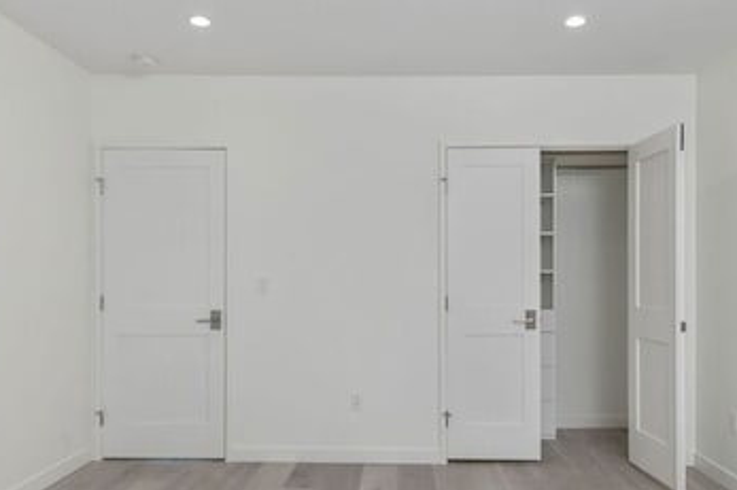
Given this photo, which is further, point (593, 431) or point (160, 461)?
point (593, 431)

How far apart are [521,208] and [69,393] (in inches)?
125

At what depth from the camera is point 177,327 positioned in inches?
173

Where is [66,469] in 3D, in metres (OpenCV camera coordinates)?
(-1.90, 1.43, 4.04)

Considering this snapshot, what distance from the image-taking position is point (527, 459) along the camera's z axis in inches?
167

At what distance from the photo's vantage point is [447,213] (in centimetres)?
437

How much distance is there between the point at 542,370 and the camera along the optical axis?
498 cm

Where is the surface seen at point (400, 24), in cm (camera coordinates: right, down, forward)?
(17, -117, 351)

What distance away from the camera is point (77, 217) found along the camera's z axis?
4.29m

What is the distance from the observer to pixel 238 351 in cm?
435

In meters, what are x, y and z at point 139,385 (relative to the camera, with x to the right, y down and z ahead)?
(-1.57, 0.96, 4.40)

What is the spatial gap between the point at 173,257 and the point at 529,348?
2499 millimetres

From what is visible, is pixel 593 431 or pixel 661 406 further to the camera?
pixel 593 431

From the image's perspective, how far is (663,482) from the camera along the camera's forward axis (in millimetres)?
3739

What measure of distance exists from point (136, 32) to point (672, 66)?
3.28 meters

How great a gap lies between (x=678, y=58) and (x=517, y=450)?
8.88 ft

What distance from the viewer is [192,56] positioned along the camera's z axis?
4.06 metres

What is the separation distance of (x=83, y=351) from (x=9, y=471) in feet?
3.23

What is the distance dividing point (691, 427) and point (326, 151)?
9.95ft

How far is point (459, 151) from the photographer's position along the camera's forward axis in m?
4.40
